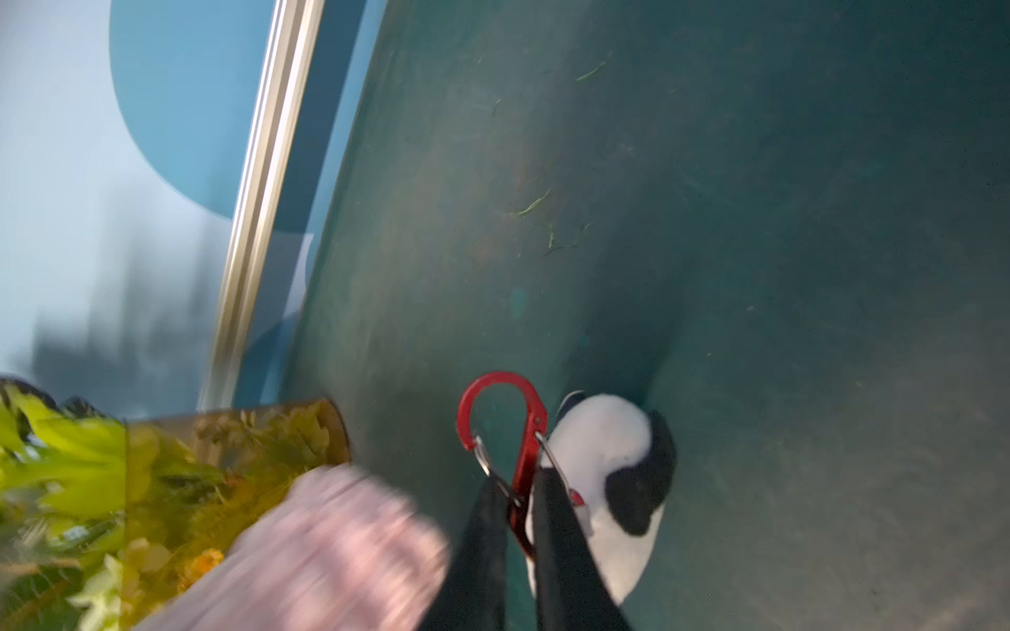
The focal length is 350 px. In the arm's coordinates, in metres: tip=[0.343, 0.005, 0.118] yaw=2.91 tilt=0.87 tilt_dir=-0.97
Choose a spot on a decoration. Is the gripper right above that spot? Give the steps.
Decoration: at (601, 454)
Where the gripper would land: (663, 419)
Gap right in the image ≈ -0.020 m
Gap up in the image ≈ -0.013 m
Image right, in the arm's axes = (cos(yaw), sin(yaw)) = (cos(2.91), sin(2.91)) = (-0.973, 0.230)
Image up, in the arm's axes = (-sin(yaw), cos(yaw)) = (-0.230, -0.973)
Move = gap right × image right + gap up × image up = -0.020 × (-0.973, 0.230) + (-0.013) × (-0.230, -0.973) = (0.022, 0.008) m
New position = tip + move = (0.343, 0.005) + (0.022, 0.008) = (0.365, 0.013) m
Distance to move = √(0.022² + 0.008²) = 0.023 m
Lined up (within 0.02 m)? 0.023 ≥ 0.02, so no
